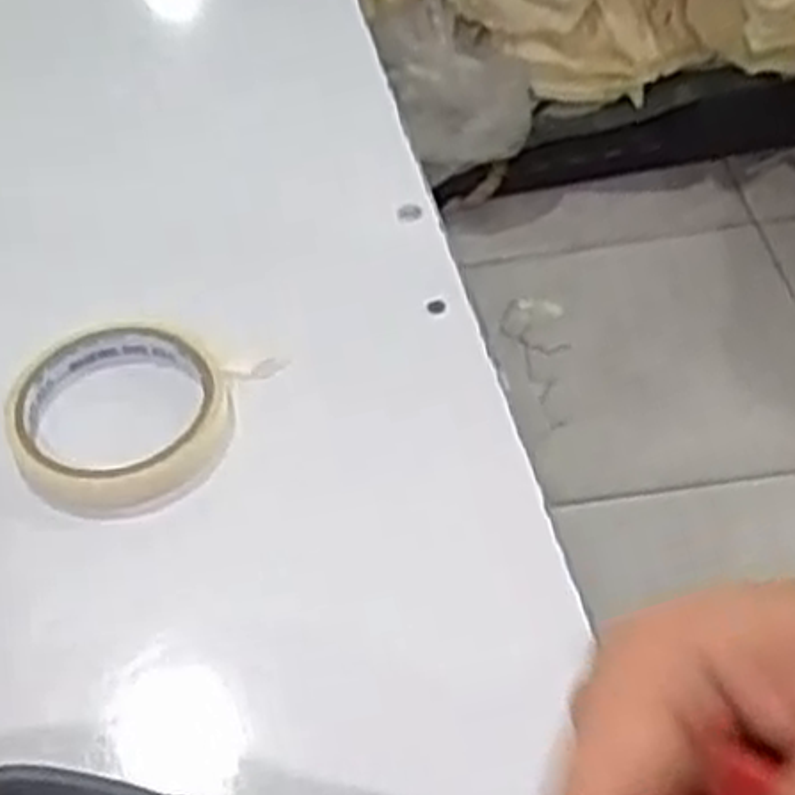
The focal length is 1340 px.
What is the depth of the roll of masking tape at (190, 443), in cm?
55.1
